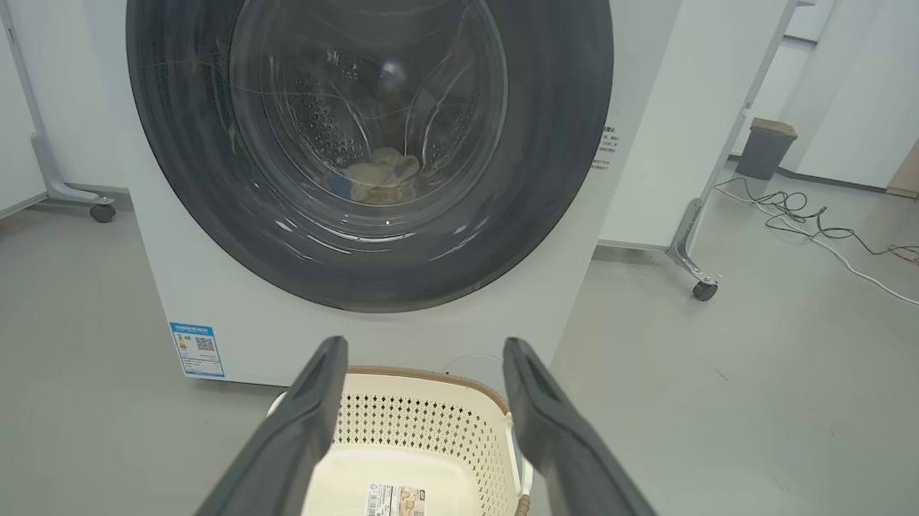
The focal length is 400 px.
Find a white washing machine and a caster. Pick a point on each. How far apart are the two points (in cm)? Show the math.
White washing machine: at (377, 142), depth ≈ 46.4 cm
Caster: at (103, 210), depth ≈ 115.0 cm
Difference across the image ≈ 88.7 cm
Depth difference = 115.0 - 46.4 = 68.6 cm
Straight-line distance = √(difference across the image² + depth difference²) = √(88.7² + 68.6²) = 112.1 cm
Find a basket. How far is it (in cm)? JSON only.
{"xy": [425, 422], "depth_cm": 58.0}
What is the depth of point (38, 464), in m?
0.530
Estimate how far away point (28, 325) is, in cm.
76.4
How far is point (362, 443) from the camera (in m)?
0.593
